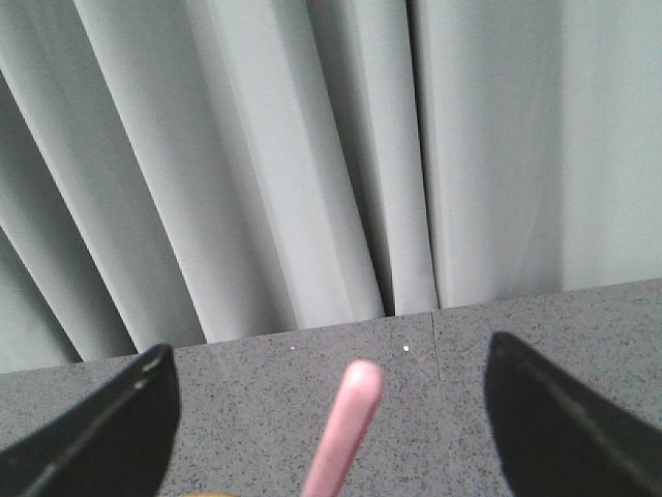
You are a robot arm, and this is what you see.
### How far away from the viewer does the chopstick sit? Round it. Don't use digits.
Eleven centimetres

